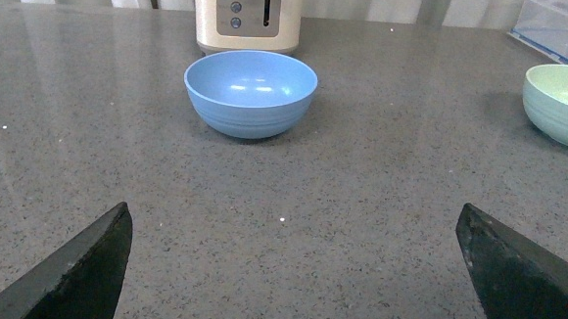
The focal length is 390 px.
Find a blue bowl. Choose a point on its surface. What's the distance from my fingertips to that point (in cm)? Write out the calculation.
Where the fingertips would meet: pixel (288, 217), depth ≈ 10.2 cm
Blue bowl: pixel (251, 94), depth ≈ 45.6 cm
Ahead = object depth − fingertip depth = 45.6 − 10.2 = 35.4 cm
Right of the fingertips ≈ -1.2 cm
Down from the fingertips ≈ -6.9 cm
Straight-line distance = √(ahead² + right² + down²) = √(35.4² + (-1.2)² + (-6.9)²) = 36.1 cm
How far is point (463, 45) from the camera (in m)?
0.68
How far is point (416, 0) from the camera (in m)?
0.75
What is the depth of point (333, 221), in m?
0.31
